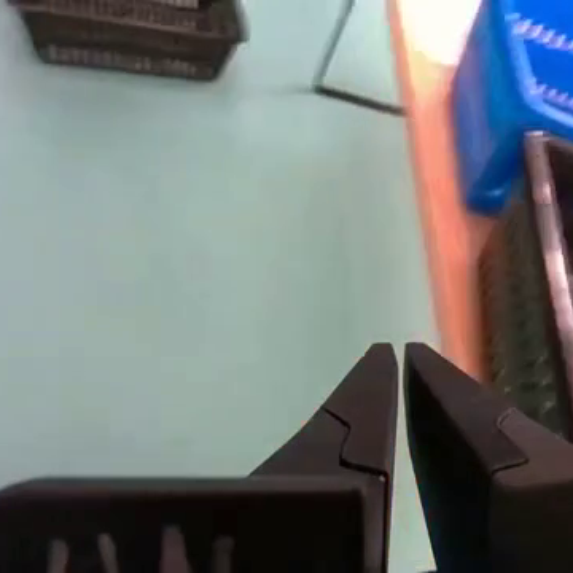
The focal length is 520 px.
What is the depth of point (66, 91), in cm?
35.9
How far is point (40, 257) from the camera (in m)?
0.29
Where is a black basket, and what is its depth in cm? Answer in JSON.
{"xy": [144, 37], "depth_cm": 36.8}
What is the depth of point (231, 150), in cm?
39.0
